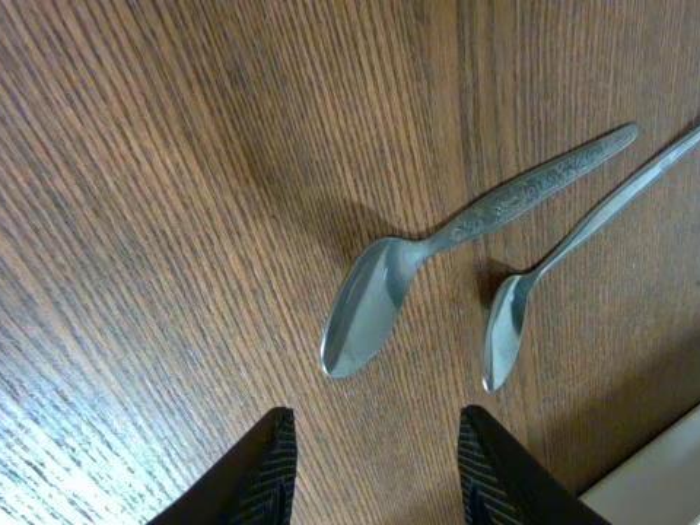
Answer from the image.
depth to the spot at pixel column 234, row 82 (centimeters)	10.2
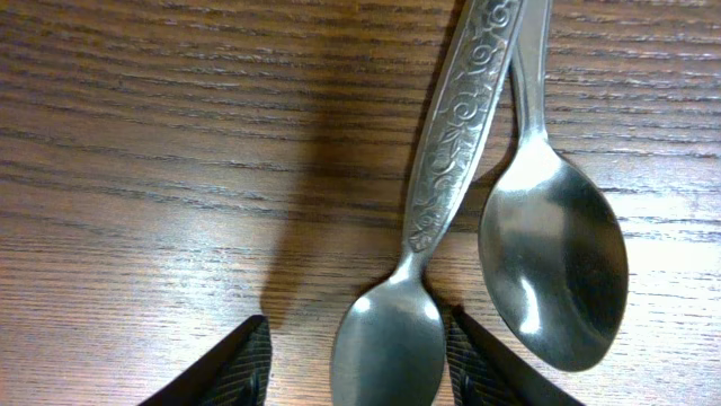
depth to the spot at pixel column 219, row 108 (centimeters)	7.0
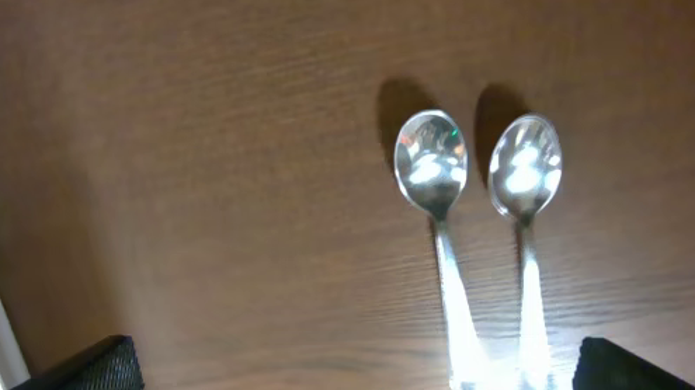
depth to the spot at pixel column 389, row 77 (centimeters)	26.8
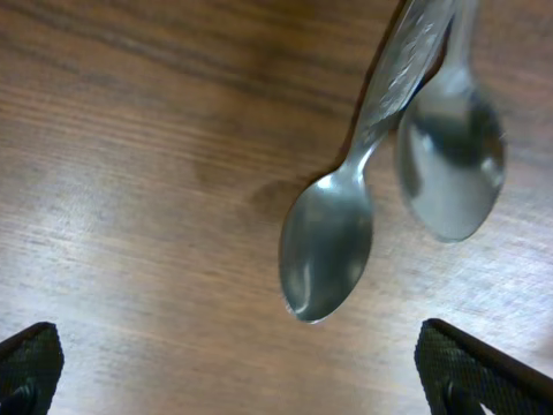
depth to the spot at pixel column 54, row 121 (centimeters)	10.8
